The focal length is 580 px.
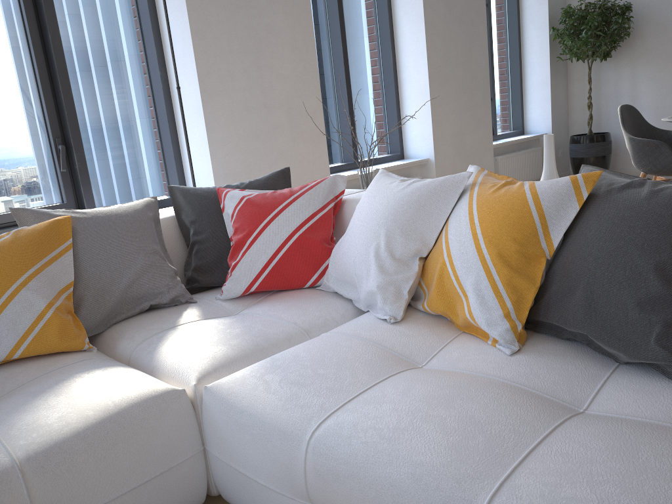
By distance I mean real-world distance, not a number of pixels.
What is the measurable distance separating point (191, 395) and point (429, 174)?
4084mm

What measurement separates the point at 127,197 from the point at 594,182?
3.01 meters

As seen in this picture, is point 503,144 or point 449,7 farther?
point 503,144

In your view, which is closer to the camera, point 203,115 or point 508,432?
point 508,432

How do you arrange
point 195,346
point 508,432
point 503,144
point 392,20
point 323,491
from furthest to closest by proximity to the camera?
1. point 503,144
2. point 392,20
3. point 195,346
4. point 323,491
5. point 508,432

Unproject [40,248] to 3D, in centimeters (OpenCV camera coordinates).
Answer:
(-95, -1, 187)

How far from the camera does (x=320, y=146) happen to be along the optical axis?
4219mm

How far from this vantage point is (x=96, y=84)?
352 cm

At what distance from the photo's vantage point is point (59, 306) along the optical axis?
71.0 inches

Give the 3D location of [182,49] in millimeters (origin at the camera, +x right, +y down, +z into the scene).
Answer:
(-932, -1227, 3526)

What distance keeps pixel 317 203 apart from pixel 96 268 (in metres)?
0.82

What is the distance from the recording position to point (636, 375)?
125cm

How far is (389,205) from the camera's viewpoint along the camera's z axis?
1.82m

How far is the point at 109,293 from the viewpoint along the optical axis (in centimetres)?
199

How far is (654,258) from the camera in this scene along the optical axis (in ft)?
4.07

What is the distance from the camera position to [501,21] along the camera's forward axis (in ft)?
21.8

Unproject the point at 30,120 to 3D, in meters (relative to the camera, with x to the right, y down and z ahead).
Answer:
(-1.72, -0.74, 3.28)

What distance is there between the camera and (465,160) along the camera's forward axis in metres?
5.54

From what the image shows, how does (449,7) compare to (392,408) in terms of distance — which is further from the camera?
(449,7)

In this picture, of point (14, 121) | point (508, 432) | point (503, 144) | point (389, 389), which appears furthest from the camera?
point (503, 144)

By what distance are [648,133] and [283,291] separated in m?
3.80

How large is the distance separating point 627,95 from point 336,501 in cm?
663

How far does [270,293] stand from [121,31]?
235 centimetres
